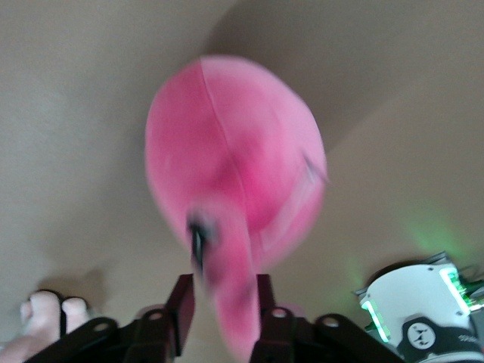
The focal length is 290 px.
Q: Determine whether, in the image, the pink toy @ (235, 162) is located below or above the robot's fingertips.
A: above
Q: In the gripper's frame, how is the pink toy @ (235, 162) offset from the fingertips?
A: right 0.6 centimetres; up 6.9 centimetres; forward 4.2 centimetres
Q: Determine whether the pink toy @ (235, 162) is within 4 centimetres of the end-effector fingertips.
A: no
